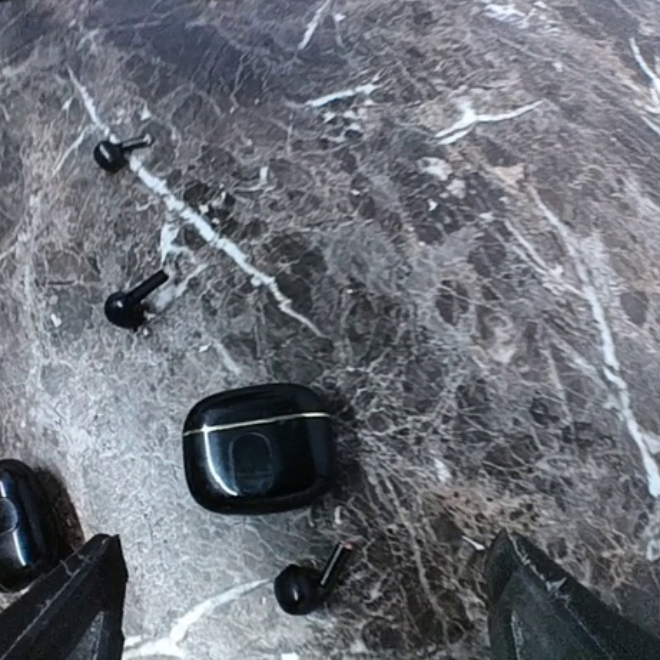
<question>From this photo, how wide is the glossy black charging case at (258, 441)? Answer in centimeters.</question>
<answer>about 5.1 cm</answer>
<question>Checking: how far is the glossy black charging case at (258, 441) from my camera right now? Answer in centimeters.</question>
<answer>about 15.6 cm</answer>
